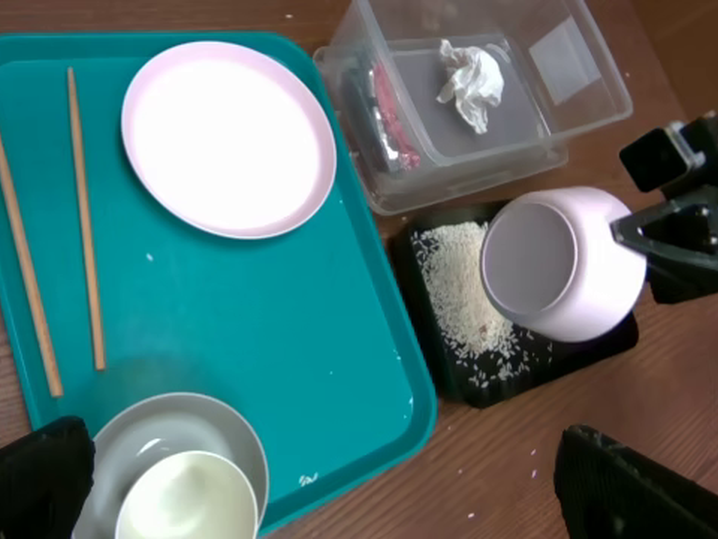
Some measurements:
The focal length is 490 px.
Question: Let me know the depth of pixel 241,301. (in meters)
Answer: 0.394 meters.

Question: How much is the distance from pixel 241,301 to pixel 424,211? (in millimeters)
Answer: 221 millimeters.

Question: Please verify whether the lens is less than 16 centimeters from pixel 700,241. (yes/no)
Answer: No.

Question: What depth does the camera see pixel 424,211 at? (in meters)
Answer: 0.515 meters.

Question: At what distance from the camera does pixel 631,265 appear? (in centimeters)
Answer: 34.2 centimeters.

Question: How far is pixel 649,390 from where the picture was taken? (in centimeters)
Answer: 60.0 centimeters.

